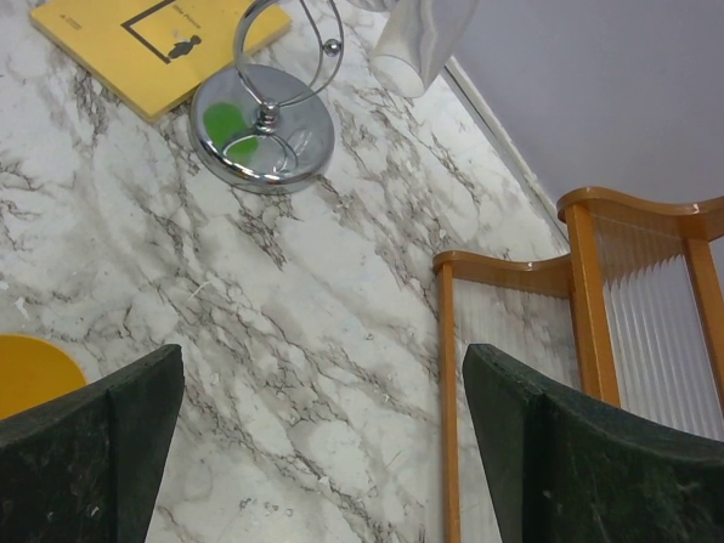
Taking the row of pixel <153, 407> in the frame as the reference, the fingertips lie above it.
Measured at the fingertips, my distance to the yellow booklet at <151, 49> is 44.9 centimetres.
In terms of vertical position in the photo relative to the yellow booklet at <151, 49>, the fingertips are further down.
